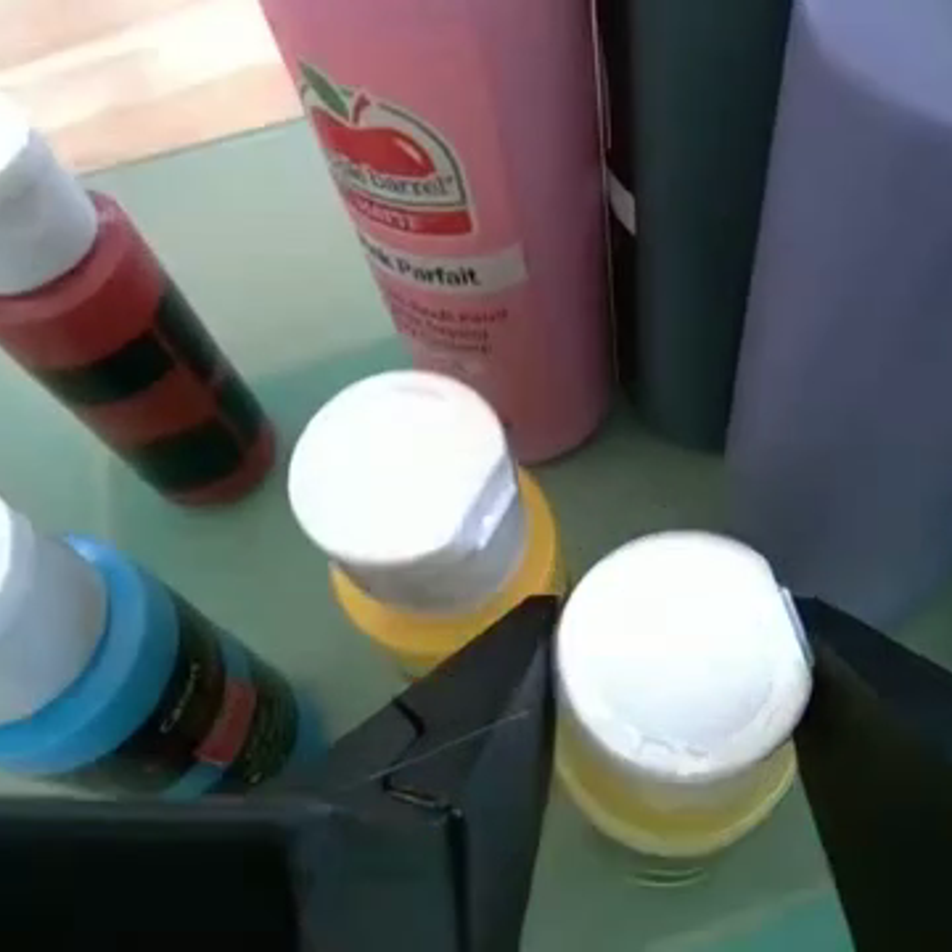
**Question:** First claim: the tall pink bottle at x=450, y=215 is not nearer the camera than the yellow bottle at x=680, y=694. Second claim: the yellow bottle at x=680, y=694 is not nearer the camera than the tall pink bottle at x=450, y=215. Which is accurate, the first claim or the second claim?
**Answer:** The first claim

**Question:** Which direction, left or right, must x grow across the image so that the tall pink bottle at x=450, y=215 gets a smaller x than the yellow bottle at x=680, y=694?
**Answer:** Right

**Question:** If the arm reached for the image centre instead of the blue bottle at x=1, y=649, which way would it be off from the blue bottle at x=1, y=649, left or right?
**Answer:** Right

**Question:** Suppose this picture is shown in a mirrored, selfie-style preview. Does the tall pink bottle at x=450, y=215 appear on the right or left side of the red bottle at x=93, y=302?
**Answer:** Left

**Question:** Would the blue bottle at x=1, y=649 have to move rightward in the image to sit directly above or below the yellow bottle at x=680, y=694?
**Answer:** Yes

**Question:** With depth measured from the camera, does `depth(the tall pink bottle at x=450, y=215) > depth(the yellow bottle at x=680, y=694)` hold?
**Answer:** Yes

